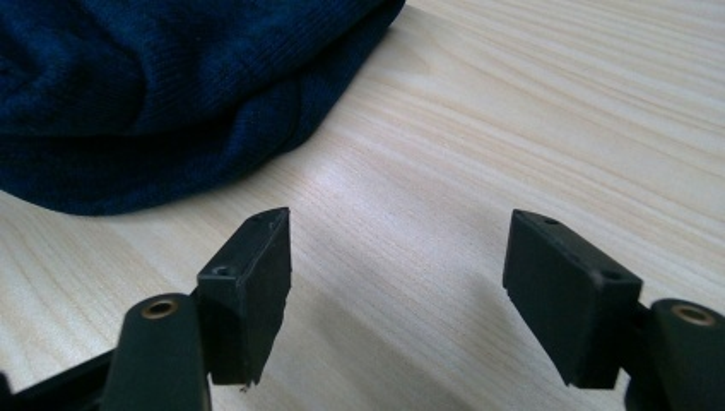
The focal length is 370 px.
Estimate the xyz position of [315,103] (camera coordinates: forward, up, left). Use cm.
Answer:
(15.1, 4.1, 1.9)

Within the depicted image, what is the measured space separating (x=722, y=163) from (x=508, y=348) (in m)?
0.108

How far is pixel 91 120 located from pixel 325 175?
0.245 feet

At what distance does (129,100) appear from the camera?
0.112 m

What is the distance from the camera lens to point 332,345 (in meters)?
0.112

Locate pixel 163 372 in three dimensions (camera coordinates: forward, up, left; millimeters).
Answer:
(50, -22, 27)

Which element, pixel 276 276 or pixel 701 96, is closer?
pixel 276 276

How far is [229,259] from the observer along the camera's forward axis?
70 millimetres

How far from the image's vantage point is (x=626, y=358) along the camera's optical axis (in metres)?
0.064

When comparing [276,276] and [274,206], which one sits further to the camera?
[274,206]

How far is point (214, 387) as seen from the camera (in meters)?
0.104

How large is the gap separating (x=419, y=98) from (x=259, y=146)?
0.070m

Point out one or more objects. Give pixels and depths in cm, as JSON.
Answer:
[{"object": "hat", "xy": [170, 84], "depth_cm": 11.7}]

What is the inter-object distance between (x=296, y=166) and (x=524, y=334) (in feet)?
0.318

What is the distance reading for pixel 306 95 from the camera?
149 millimetres

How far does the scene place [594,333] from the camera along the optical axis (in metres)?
0.065

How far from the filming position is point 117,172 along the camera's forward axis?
13.2 cm

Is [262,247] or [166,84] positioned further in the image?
[166,84]
